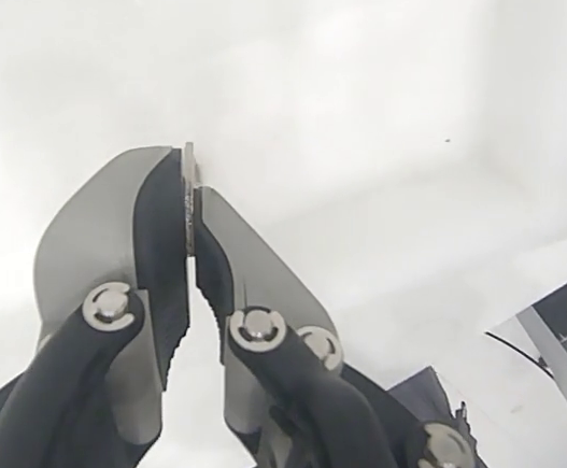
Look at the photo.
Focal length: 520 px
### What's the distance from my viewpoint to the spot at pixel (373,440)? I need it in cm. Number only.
7.6

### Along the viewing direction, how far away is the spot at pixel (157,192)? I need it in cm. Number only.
11.6

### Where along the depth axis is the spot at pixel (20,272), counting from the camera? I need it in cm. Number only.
17.0

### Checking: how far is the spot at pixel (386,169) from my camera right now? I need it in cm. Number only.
19.2

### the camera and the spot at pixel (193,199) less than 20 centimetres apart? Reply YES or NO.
YES

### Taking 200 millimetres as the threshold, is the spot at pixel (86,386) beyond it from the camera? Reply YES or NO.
NO

